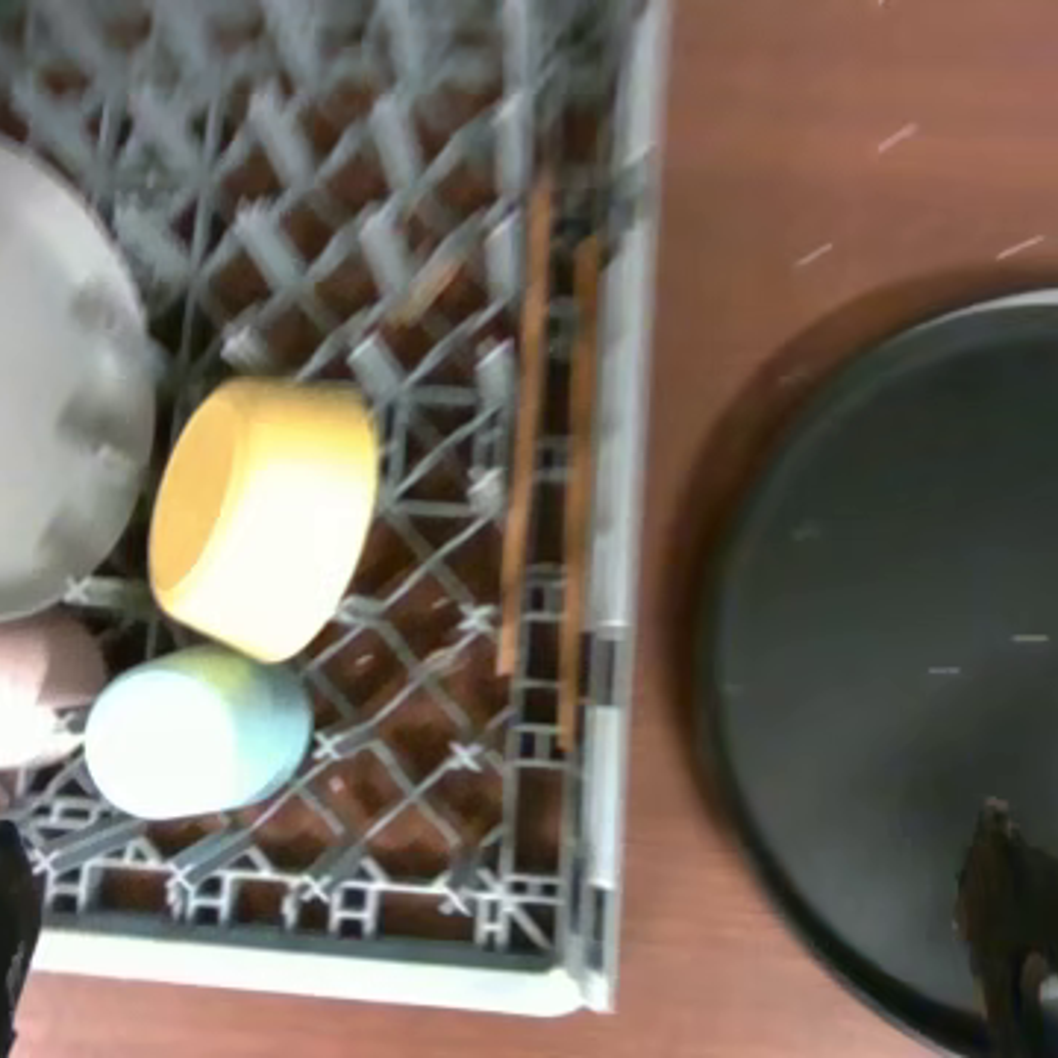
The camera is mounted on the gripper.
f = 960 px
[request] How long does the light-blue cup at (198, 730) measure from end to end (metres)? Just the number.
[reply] 0.091
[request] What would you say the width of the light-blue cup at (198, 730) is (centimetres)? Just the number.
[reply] 5.9
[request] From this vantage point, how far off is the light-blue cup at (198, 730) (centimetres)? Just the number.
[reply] 35.4
